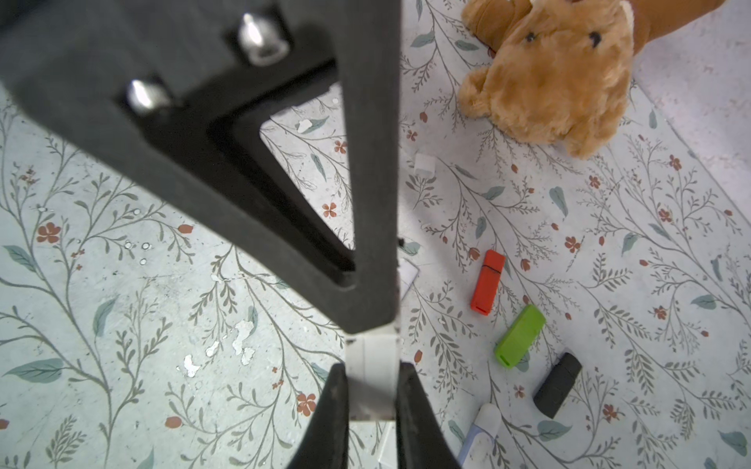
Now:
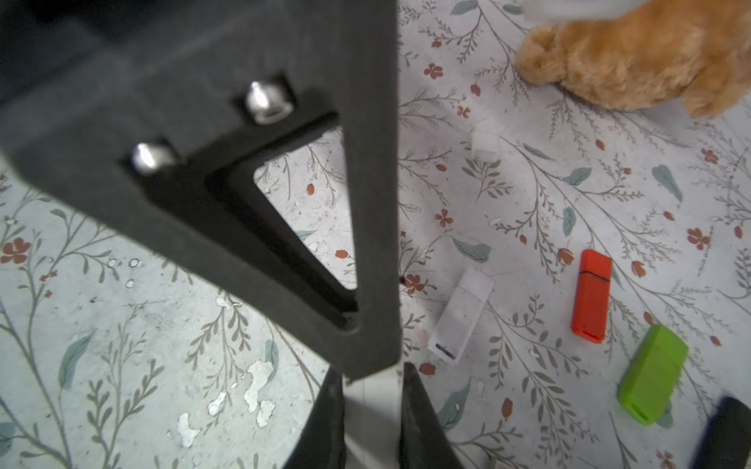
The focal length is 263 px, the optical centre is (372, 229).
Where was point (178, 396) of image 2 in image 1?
[183, 343]
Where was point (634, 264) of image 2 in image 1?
[522, 261]
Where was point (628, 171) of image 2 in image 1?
[531, 191]
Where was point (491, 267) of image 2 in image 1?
[419, 259]
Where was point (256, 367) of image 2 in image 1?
[241, 325]
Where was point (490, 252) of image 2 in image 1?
[419, 248]
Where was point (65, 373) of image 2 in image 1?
[97, 325]
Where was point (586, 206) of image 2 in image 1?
[496, 216]
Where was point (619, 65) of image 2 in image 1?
[521, 115]
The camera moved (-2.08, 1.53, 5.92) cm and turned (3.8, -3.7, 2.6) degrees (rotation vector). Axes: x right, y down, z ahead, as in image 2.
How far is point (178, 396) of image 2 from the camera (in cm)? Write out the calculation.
In image 1: (183, 343)
Lens distortion: small, but non-square pixels can throw off triangulation
Depth ≈ 14.2 cm
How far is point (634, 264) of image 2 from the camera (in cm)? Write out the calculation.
In image 1: (522, 261)
Lens distortion: small
With the camera's turn undone = (522, 261) rotated by (-3.8, 3.7, -2.6) degrees = (549, 273)
Shift in x = 549 - 634 = -85 px
Pixels from centre = 549 - 372 = 177 px
Depth = (focal length × move right - pixels from centre × move ahead) / shift = (263 × (-2.08) - 177 × 5.92) / (-85) = (-547.04 - 1047.84) / (-85) = -1594.88 / (-85) = 18.8 cm
